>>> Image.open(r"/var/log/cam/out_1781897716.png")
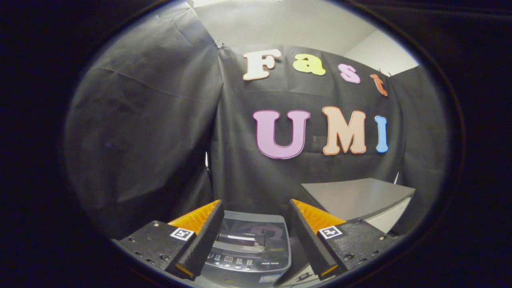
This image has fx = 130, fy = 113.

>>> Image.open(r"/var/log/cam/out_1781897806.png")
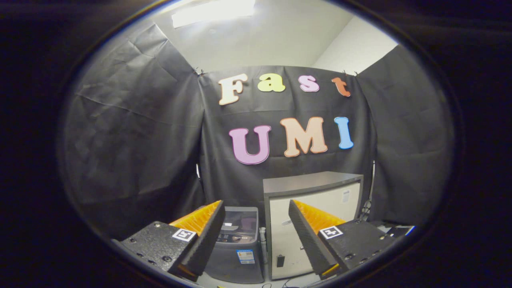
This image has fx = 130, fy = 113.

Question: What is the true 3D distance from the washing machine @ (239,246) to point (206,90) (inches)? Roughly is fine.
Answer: 48 inches.

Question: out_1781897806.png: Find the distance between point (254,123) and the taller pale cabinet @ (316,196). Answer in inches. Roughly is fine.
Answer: 28 inches.

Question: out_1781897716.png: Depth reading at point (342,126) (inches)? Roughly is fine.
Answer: 24 inches.

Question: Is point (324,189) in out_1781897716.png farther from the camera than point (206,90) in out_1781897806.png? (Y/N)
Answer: N.

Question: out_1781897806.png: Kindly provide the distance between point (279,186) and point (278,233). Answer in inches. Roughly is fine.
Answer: 8 inches.

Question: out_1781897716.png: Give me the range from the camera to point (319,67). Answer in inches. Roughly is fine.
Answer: 26 inches.

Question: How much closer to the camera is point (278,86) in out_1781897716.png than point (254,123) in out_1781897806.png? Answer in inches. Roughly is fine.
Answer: 10 inches.

